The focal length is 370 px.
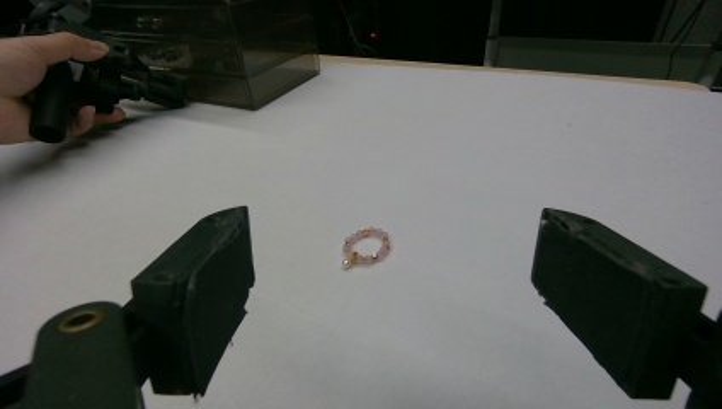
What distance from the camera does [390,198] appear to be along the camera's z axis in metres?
0.248

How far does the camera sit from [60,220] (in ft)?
0.838

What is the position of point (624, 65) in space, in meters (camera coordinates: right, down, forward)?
(0.798, -0.419, 1.111)

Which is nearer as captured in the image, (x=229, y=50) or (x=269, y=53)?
(x=229, y=50)

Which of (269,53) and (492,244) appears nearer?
(492,244)

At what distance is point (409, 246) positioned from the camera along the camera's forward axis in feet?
0.688

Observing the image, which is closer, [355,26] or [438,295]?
[438,295]

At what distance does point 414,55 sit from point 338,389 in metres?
1.570

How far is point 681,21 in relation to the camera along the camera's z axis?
1.231m

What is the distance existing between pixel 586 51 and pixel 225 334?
139.7cm

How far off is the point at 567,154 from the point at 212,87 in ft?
1.145

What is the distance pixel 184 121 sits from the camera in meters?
0.384

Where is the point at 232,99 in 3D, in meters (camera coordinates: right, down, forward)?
(-0.137, -0.111, 0.394)

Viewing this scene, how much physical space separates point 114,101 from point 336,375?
1.184ft

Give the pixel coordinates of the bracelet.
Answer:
[366,247]

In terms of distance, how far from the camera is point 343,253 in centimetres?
21.0

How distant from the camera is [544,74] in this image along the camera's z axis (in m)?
0.422

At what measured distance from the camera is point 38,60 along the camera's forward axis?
11.64 inches
